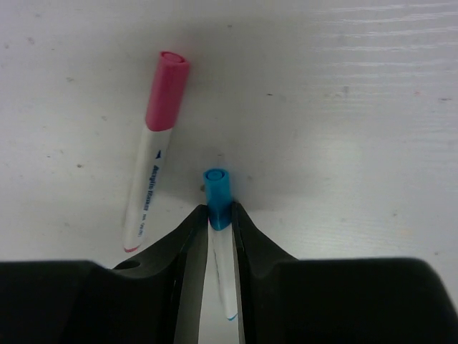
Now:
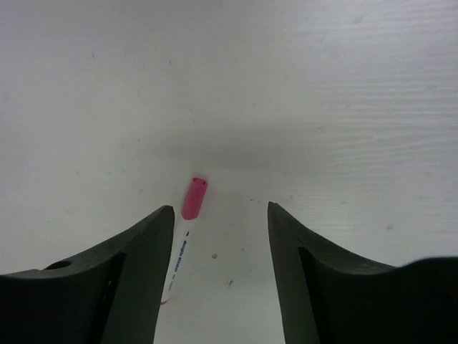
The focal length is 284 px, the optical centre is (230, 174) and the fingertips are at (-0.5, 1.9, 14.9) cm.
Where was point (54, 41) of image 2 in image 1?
out of view
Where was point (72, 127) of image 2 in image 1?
out of view
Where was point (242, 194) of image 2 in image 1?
[255, 84]
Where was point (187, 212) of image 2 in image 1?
[154, 119]
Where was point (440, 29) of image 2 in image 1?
out of view
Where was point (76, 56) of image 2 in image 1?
out of view
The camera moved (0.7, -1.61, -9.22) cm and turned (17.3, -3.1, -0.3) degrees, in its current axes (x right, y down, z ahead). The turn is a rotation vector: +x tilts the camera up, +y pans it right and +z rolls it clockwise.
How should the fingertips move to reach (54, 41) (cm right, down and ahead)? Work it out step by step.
In image 1: out of view, so can't triangulate
Estimated depth: about 20.7 cm
Right of the camera: about -13.1 cm
Down from the camera: about -9.8 cm
From the fingertips = (right, down, depth) - fingertips = (-13.1, -9.8, 20.7) - (-0.5, 1.9, 14.9) = (-12.6, -11.7, 5.8) cm
Between the fingers? no
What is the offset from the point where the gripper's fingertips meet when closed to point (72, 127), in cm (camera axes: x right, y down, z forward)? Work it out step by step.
In image 1: out of view, so can't triangulate
Estimated depth: about 22.5 cm
Right of the camera: about -12.7 cm
Down from the camera: about -3.8 cm
From the fingertips = (right, down, depth) - fingertips = (-12.7, -3.8, 22.5) - (-0.5, 1.9, 14.9) = (-12.2, -5.7, 7.6) cm
Between the fingers? no
